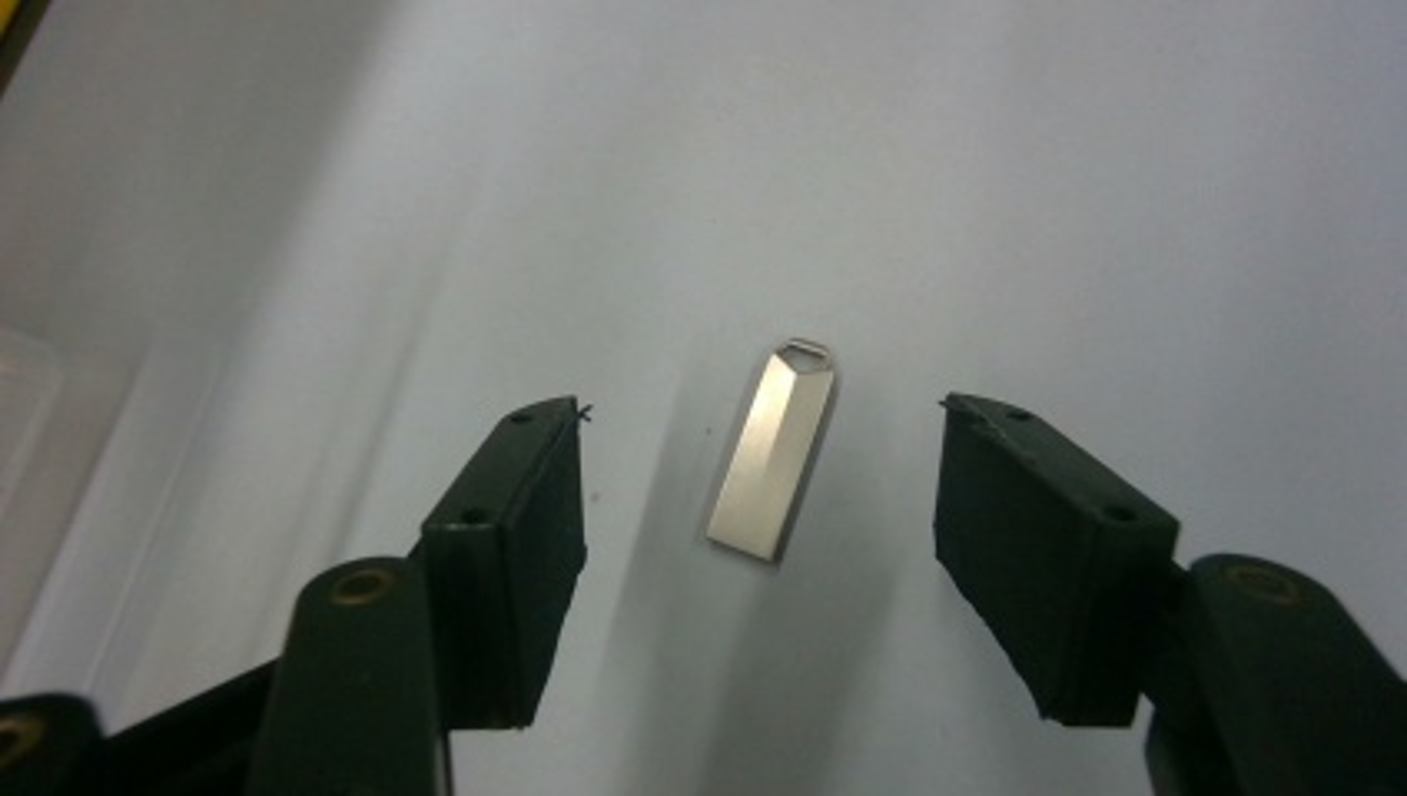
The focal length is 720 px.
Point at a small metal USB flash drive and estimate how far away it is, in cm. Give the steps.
Position in the image: (771, 449)
Edges: (739, 548), (812, 342)
Apparent size = sqrt((812 - 739)^2 + (548 - 342)^2) = 219 px
True size: about 3.9 cm
Depth = focal length * true size / apparent size = 720 * 3.9 / 219 = 12.8 cm
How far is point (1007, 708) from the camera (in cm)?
11.3
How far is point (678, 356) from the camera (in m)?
0.133
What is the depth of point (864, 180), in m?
0.136
